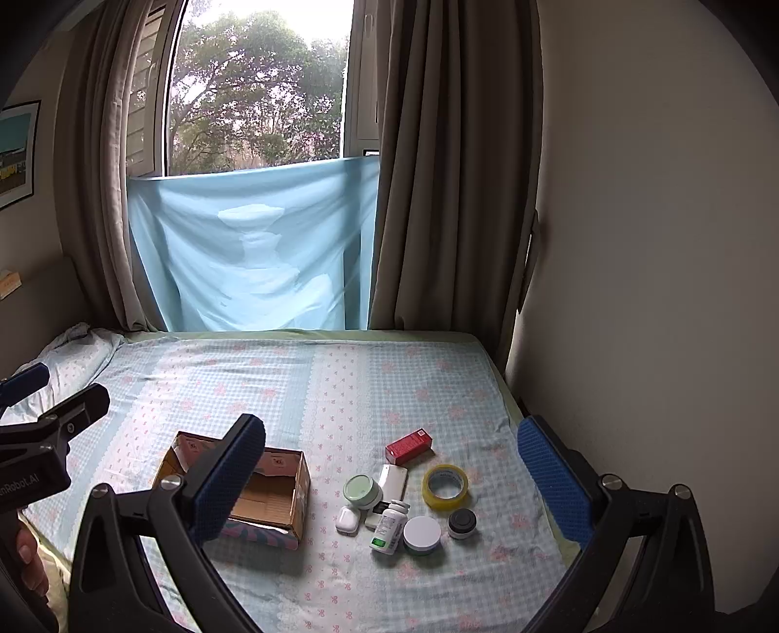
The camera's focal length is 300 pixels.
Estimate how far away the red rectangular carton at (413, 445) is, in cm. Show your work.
True span ~ 10.7 cm
Opposite edges: (386, 459), (431, 436)
Span in the image = sqrt((431 - 386)**2 + (459 - 436)**2) = 51 px
Distance from the camera = focal length * true span / span in the image = 300 * 10.7 / 51 = 62.9 cm
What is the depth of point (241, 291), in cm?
107.7
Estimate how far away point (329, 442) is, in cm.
64.2
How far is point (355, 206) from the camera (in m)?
0.994
